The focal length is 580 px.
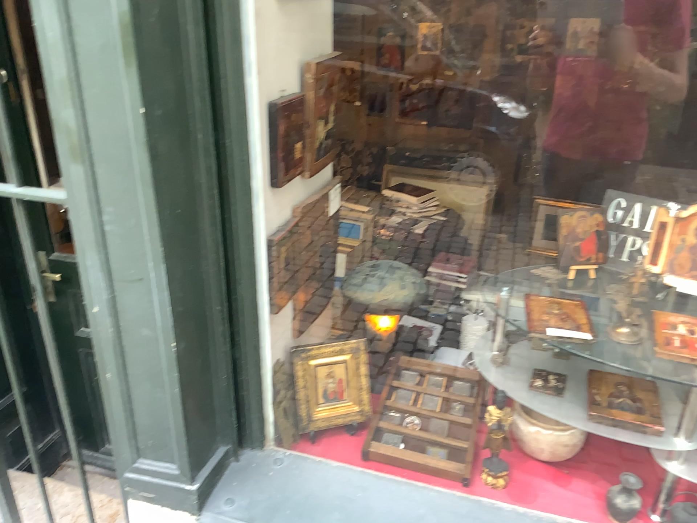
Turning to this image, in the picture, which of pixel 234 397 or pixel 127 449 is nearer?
pixel 127 449

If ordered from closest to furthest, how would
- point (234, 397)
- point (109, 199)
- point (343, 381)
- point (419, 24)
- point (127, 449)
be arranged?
point (419, 24) < point (109, 199) < point (127, 449) < point (234, 397) < point (343, 381)

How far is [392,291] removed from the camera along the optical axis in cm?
145

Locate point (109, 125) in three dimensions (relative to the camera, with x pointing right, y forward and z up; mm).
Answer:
(-396, 983, 231)

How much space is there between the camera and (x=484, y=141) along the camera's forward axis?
996 mm

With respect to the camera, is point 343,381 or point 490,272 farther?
point 343,381

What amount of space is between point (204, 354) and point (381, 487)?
0.50 m

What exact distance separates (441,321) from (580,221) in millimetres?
335

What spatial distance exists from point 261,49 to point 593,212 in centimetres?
69

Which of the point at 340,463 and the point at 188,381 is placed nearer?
the point at 188,381

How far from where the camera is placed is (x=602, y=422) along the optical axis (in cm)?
125

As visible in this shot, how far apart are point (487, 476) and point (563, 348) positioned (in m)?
0.35

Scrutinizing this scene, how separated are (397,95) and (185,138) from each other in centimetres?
39

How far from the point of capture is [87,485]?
1.52 m

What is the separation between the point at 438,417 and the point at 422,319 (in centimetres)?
47

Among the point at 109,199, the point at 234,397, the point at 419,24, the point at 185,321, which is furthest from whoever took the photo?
the point at 234,397

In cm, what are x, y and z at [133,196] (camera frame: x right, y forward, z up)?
(-37, 102, 12)

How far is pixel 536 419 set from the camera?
140 cm

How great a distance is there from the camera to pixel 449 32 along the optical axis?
0.94 m

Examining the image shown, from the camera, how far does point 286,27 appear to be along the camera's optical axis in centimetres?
107

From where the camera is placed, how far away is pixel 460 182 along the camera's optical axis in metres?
1.03

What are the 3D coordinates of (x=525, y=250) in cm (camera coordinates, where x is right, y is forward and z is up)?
(33, 105, 2)

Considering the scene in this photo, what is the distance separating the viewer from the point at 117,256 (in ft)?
3.55
